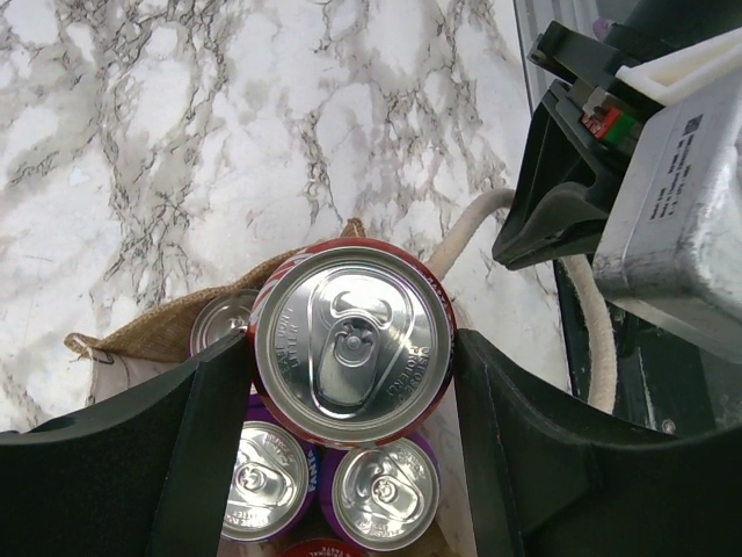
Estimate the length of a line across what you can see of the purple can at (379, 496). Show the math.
Physical span ≈ 5.9 cm
Edges: (322, 508), (438, 484)
Apparent span = √((438 - 322)² + (508 - 484)²) = 118 px
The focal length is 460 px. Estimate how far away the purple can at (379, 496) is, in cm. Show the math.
Depth = focal length × physical span / apparent span = 460 × 5.9 / 118 = 23.0 cm
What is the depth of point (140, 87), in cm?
37.4
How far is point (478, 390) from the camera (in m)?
0.110
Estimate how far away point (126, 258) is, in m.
0.342
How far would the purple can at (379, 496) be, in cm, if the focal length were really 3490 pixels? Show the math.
Depth = focal length × physical span / apparent span = 3490 × 5.9 / 118 = 174.5 cm
